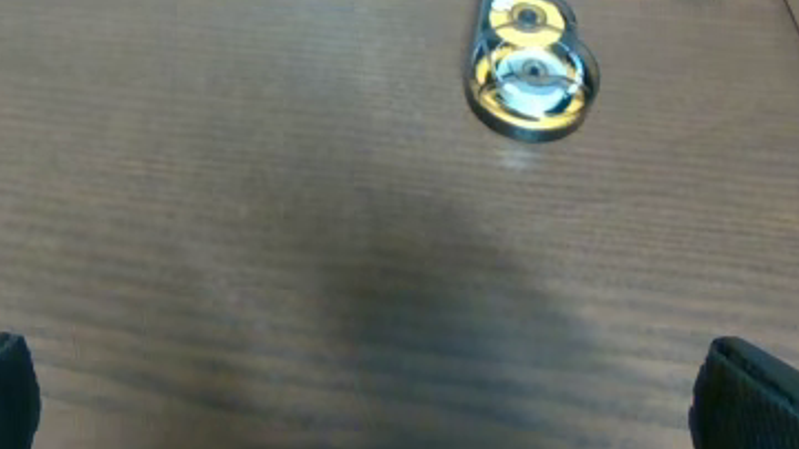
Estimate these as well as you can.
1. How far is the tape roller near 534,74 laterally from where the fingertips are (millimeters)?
Right 63mm.
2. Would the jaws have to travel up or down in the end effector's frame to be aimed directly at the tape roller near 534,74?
Down.
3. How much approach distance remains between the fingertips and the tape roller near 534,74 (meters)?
~0.169m.
